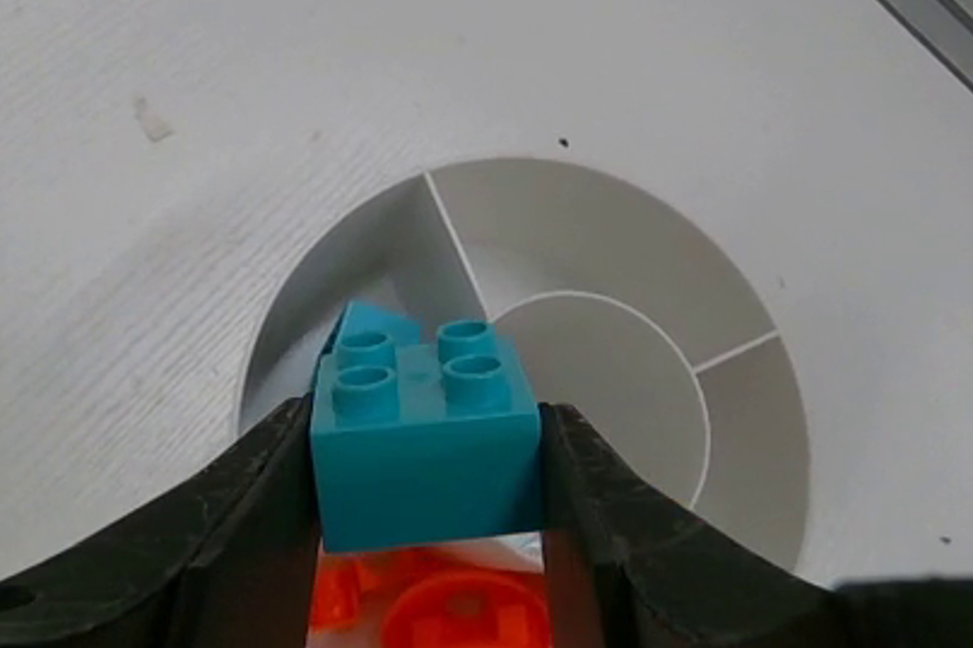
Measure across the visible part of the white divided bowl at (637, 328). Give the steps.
Actual size ≈ 13.5 cm
Edges: (298, 268), (797, 396)
Apparent size = √((797 − 298)² + (396 − 268)²) = 515 px
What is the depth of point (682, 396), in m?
0.217
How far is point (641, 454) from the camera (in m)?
0.226
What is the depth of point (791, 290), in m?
0.365
